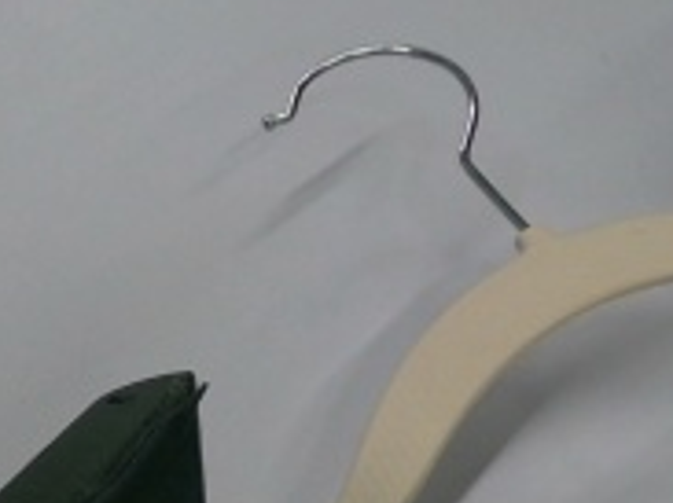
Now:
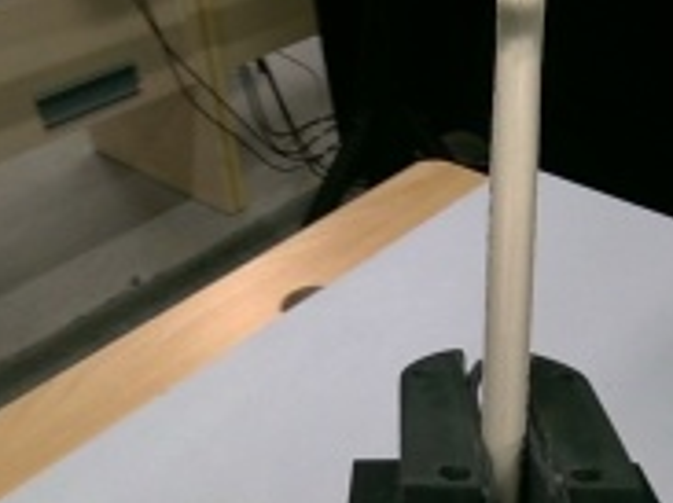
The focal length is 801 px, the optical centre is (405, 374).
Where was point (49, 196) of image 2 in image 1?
out of view
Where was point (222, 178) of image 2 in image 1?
out of view
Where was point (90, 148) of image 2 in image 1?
out of view
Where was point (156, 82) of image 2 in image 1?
out of view
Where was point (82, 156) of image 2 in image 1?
out of view
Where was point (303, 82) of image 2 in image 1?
out of view
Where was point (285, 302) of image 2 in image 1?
out of view
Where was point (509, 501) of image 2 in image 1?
on the gripper
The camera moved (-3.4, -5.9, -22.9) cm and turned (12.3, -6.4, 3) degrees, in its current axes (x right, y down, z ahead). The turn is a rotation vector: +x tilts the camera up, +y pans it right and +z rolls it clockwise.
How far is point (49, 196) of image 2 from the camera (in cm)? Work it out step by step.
Match in image 1: out of view, so can't triangulate
Estimated depth ≈ 194.3 cm
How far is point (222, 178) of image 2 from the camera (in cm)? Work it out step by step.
Match in image 1: out of view, so can't triangulate
Estimated depth ≈ 180.6 cm
